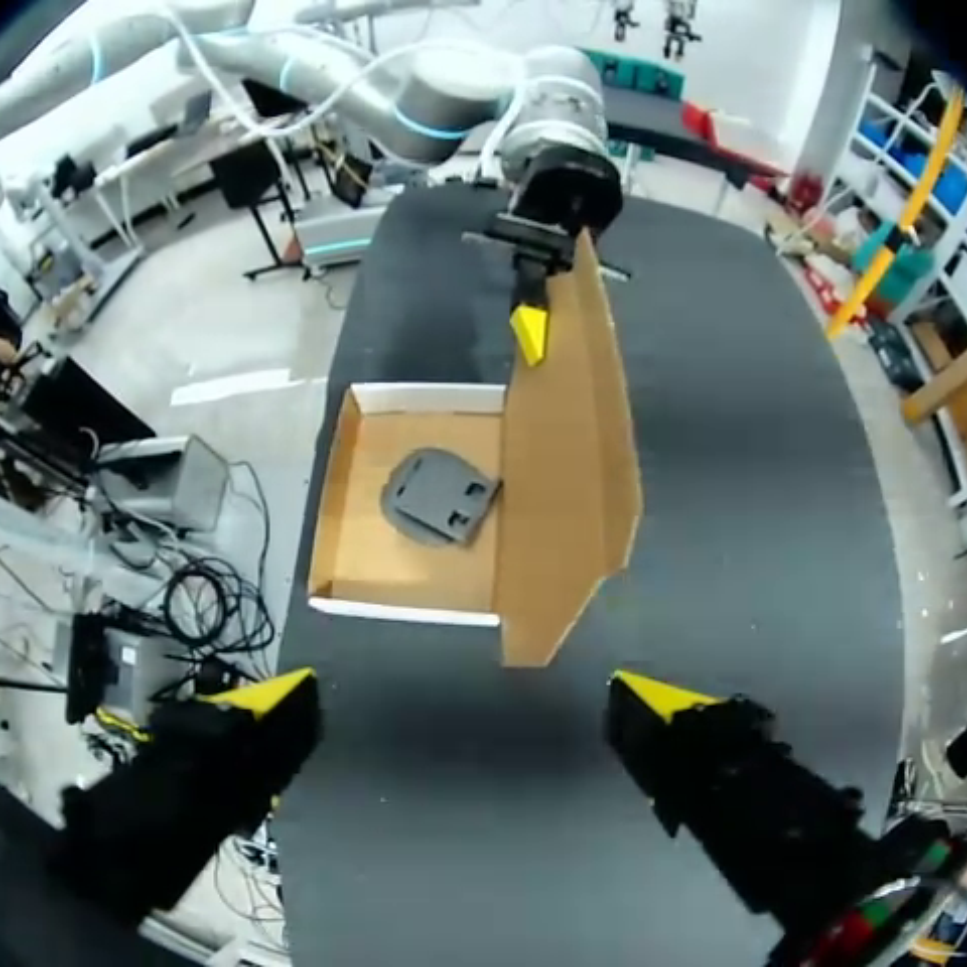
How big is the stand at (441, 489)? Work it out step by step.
Actual size ≈ 7.9 cm
Edges: (413, 537), (460, 458)
Apparent size = √((460 − 413)² + (537 − 458)²) = 92 px
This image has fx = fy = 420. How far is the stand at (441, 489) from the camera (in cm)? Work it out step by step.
Distance = focal length × actual size ÷ apparent size = 420 × 7.9 ÷ 92 = 36.1 cm
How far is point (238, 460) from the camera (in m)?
1.28
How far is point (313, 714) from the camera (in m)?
0.10
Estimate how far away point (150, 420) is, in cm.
139.9
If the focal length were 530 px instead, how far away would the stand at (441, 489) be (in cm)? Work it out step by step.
Distance = focal length × actual size ÷ apparent size = 530 × 7.9 ÷ 92 = 45.5 cm
